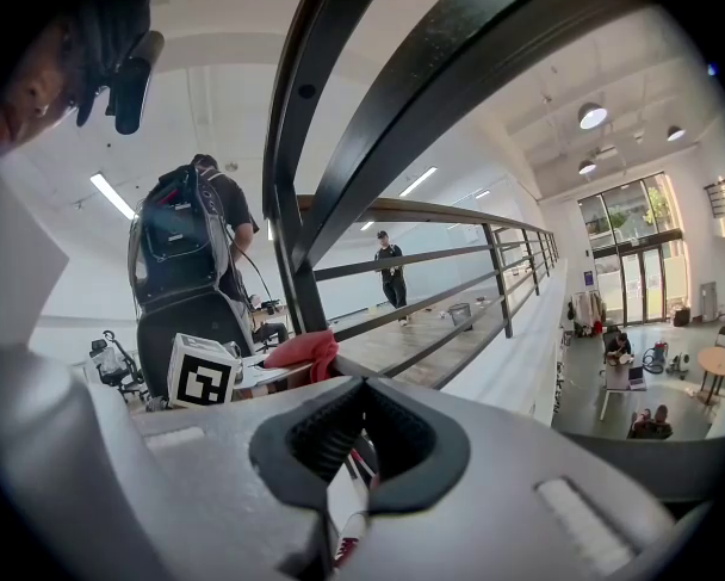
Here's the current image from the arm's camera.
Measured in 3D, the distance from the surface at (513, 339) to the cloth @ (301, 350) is 137cm.
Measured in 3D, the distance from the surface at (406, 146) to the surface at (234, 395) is 26cm.
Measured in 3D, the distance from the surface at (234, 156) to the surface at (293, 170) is 277cm.
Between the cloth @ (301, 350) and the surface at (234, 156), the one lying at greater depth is the surface at (234, 156).
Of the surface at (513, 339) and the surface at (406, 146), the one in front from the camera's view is the surface at (406, 146).
